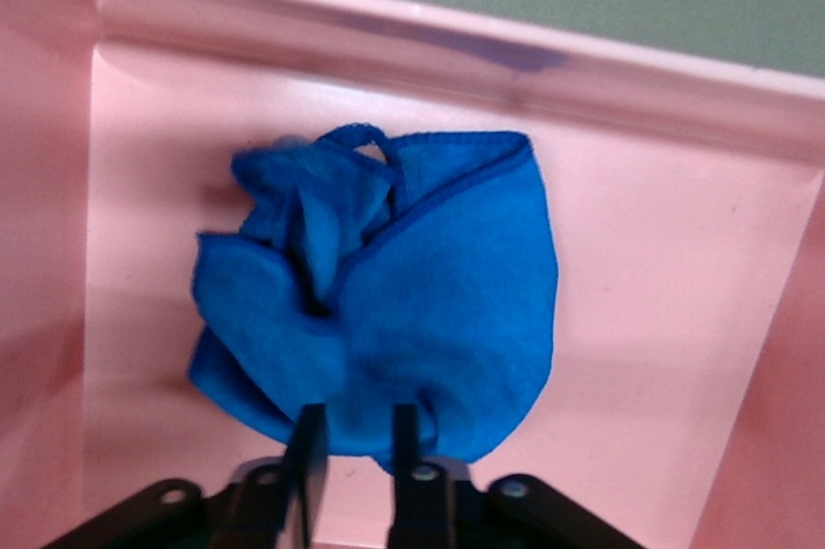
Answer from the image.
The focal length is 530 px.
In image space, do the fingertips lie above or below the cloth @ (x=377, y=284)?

below

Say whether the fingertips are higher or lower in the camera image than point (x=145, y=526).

higher

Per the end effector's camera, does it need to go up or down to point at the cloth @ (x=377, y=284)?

up

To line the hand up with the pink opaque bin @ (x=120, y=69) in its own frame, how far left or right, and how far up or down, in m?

left by 0.091, then up by 0.120

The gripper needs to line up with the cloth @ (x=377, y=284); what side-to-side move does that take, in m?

right by 0.005

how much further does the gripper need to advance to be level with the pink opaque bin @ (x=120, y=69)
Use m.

0.046

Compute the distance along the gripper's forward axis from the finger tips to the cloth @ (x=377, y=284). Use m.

0.034

